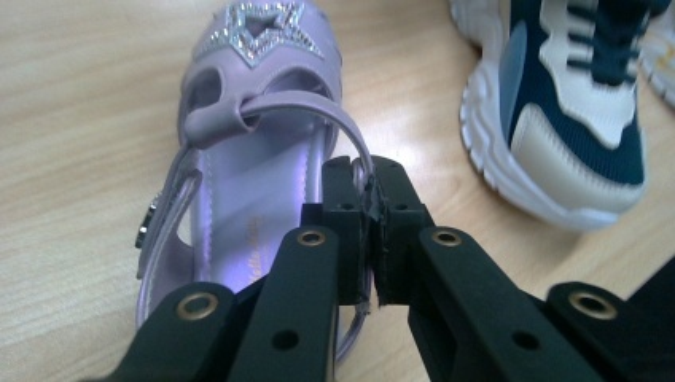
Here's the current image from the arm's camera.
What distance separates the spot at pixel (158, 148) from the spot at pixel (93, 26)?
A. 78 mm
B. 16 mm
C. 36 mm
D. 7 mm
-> A
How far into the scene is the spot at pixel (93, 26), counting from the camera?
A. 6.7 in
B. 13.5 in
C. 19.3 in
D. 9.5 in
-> A
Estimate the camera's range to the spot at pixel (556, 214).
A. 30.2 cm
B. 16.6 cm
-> B
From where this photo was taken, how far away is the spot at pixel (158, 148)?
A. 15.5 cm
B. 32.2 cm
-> A
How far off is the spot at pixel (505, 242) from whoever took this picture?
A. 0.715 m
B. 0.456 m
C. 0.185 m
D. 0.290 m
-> C
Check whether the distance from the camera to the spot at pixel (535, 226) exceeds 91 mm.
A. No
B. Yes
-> B
